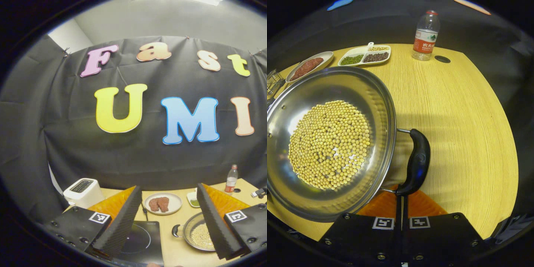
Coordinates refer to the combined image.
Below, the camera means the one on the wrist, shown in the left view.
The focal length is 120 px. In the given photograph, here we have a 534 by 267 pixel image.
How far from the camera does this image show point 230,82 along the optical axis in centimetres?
57.1

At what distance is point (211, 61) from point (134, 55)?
622 millimetres

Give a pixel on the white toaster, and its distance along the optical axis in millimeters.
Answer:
[84, 190], 524 millimeters

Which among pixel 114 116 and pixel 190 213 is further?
pixel 114 116

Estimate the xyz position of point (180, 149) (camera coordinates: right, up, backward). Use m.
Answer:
(0.282, -0.111, -0.675)

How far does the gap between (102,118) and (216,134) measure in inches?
29.55

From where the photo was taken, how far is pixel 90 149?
30.89 inches

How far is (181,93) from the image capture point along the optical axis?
67.0 centimetres

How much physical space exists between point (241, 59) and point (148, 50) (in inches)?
33.58

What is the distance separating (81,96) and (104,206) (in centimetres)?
89.2

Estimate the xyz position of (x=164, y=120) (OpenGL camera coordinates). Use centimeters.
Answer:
(18.2, 9.3, -69.1)

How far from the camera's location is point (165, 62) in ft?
2.279

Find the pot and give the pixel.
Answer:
(197, 231)

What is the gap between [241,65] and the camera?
20.90 inches

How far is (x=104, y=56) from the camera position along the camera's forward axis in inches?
31.79

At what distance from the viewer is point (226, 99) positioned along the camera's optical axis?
1.929 feet

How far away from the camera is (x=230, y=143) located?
57.8 cm

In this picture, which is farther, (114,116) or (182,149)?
(114,116)
